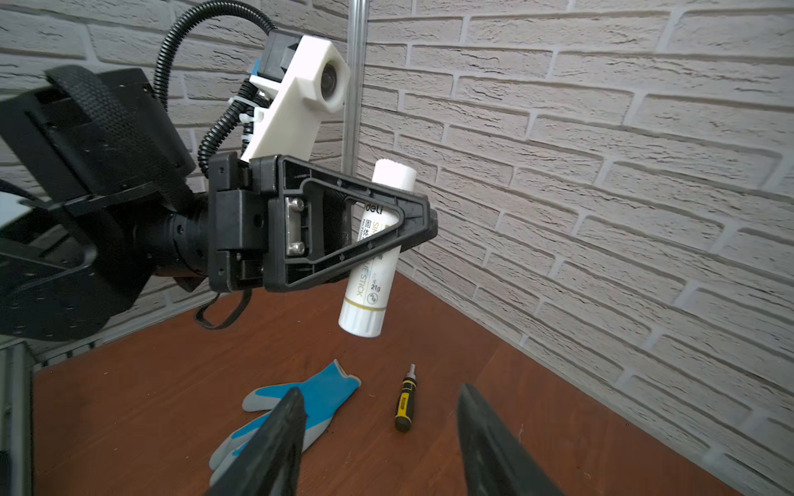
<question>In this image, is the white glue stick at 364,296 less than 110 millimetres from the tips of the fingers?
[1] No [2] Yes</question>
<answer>2</answer>
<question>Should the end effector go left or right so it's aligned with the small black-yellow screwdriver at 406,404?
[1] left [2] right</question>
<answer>2</answer>
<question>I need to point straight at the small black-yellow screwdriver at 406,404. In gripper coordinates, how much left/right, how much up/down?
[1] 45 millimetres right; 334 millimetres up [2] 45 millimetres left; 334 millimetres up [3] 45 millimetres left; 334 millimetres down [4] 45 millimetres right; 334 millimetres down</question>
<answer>4</answer>
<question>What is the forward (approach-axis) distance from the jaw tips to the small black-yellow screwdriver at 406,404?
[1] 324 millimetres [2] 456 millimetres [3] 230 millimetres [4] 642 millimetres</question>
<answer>3</answer>
